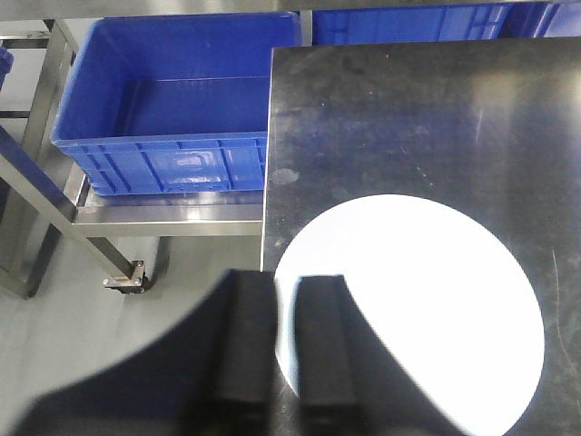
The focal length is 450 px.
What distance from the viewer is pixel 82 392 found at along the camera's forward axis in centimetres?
6.2

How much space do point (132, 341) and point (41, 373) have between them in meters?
0.23

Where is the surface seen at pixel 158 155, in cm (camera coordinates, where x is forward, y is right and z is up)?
(79.0, -21.5, 7.5)

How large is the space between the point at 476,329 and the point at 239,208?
58.6 cm

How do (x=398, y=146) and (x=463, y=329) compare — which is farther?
(x=398, y=146)

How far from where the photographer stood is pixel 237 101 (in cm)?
101.5

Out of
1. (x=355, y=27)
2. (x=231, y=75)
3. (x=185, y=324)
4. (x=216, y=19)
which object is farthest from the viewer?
(x=231, y=75)

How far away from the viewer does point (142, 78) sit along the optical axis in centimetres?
106.3

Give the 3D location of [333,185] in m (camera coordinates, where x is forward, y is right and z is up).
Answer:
(0.396, 0.047, 0.011)

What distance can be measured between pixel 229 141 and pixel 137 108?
0.39 m

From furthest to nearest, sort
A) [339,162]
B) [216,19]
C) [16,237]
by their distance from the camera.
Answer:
1. [16,237]
2. [216,19]
3. [339,162]

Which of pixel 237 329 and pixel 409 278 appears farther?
pixel 409 278

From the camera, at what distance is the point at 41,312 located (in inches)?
48.41

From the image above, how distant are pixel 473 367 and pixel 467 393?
0.060ft

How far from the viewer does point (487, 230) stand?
14.26 inches

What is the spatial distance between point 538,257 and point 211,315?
0.33 m

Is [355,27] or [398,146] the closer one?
[398,146]

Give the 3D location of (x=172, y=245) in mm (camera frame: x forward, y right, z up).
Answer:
(1319, -320, -139)

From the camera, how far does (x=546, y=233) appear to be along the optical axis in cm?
35.7

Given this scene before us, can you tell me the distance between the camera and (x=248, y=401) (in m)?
0.07

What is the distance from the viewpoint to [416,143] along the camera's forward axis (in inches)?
16.25

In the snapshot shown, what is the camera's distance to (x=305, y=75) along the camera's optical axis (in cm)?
47.1

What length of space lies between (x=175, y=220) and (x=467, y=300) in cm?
62.4
